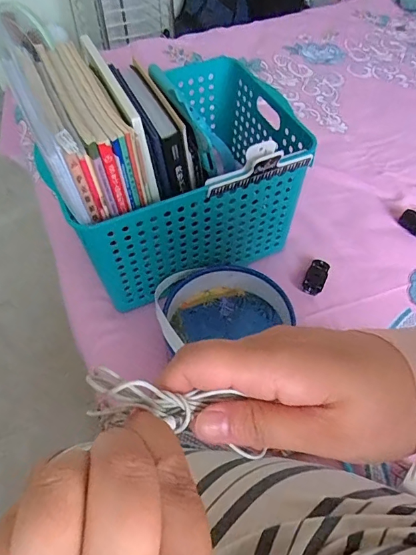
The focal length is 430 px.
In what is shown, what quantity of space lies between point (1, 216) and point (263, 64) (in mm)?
1020

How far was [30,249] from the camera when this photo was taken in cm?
150.2

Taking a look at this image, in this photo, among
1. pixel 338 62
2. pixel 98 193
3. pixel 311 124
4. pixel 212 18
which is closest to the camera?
pixel 98 193

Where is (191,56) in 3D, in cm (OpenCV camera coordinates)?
(-4.2, -55.2, 108.0)

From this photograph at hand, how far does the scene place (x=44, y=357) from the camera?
47.97 inches

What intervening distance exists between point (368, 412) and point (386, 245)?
62.7cm

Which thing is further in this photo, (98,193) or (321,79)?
(321,79)

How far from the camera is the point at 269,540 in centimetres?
35.6

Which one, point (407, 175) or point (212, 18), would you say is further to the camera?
point (212, 18)

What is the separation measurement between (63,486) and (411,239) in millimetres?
748

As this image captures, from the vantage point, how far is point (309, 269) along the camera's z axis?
694 millimetres

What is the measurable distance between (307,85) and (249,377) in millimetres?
1004

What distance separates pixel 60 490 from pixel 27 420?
1.097m

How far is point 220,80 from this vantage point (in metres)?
0.709

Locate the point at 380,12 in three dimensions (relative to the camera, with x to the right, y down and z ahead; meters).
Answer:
(0.492, -0.756, 1.233)

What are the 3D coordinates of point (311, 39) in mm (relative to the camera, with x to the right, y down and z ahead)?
(276, -634, 1149)

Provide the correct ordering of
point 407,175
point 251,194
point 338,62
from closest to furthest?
1. point 251,194
2. point 407,175
3. point 338,62

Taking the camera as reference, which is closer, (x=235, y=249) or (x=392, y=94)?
(x=235, y=249)

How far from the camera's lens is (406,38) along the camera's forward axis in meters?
1.154

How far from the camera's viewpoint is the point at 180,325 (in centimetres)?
63.5

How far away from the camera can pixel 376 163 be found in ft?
2.829

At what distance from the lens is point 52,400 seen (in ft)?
3.597

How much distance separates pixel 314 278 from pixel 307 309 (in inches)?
2.21
